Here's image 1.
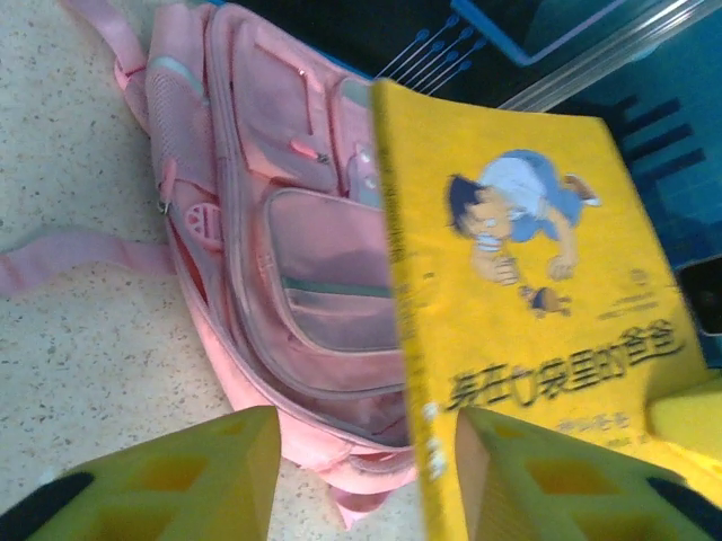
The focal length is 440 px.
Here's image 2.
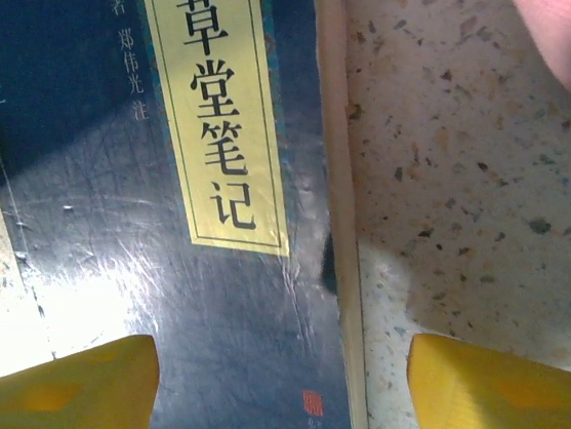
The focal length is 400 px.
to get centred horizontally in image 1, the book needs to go left.
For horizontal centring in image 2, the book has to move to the right.
